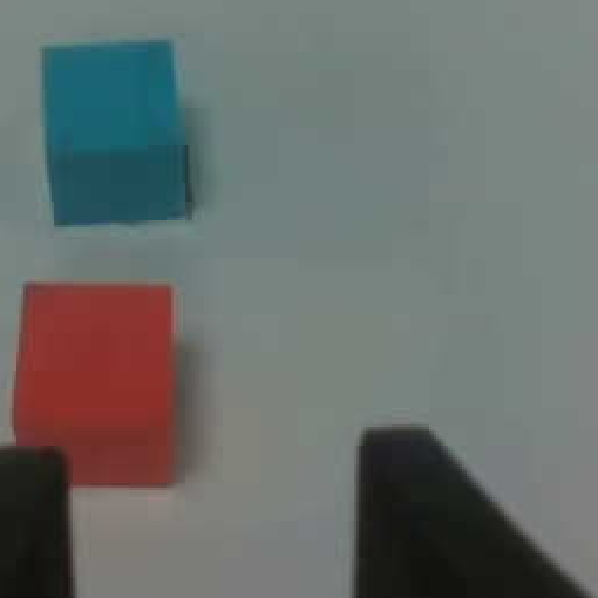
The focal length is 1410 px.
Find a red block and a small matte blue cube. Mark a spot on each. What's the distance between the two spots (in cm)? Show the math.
Red block: at (92, 397), depth ≈ 36.3 cm
Small matte blue cube: at (113, 132), depth ≈ 41.4 cm
Difference across the image ≈ 6.9 cm
Depth difference = 41.4 - 36.3 = 5.1 cm
Distance = sqrt(difference across the image^2 + depth difference^2) = sqrt(6.9^2 + 5.1^2) = 8.6 cm
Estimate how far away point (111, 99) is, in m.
0.421
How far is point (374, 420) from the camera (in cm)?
39.8
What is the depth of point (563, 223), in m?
0.438
